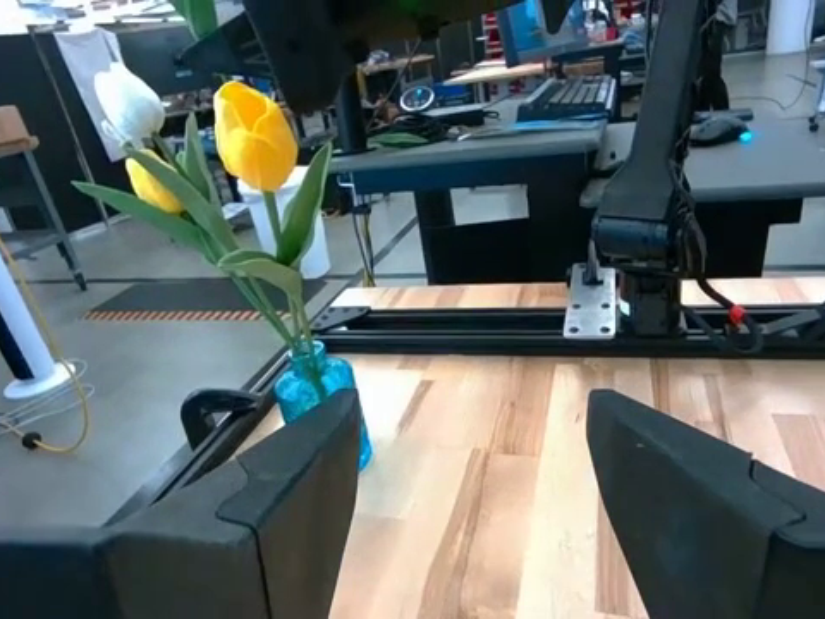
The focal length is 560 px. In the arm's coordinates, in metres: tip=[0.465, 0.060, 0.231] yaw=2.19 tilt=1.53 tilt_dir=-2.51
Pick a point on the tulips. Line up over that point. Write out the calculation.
Tulips: pixel (253, 133)
Going straight down, the gripper lands: below the picture
Offset right in the picture ≈ -0.075 m
Offset up in the picture ≈ 0.142 m
Picture right, in the arm's axes = (cos(yaw), sin(yaw)) = (cos(2.19), sin(2.19)) = (-0.580, 0.814)
Picture up, in the arm's axes = (-sin(yaw), cos(yaw)) = (-0.814, -0.580)
Move = offset right × picture right + offset up × picture up = -0.075 × (-0.580, 0.814) + 0.142 × (-0.814, -0.580) = (-0.072, -0.143) m
Target = tip + move = (0.465, 0.060) + (-0.072, -0.143) = (0.393, -0.083) m
Length of the move = √((-0.072)² + (-0.143)²) = 0.160 m
Lined up already (within 0.02 m)? 0.160 ≥ 0.02, so no
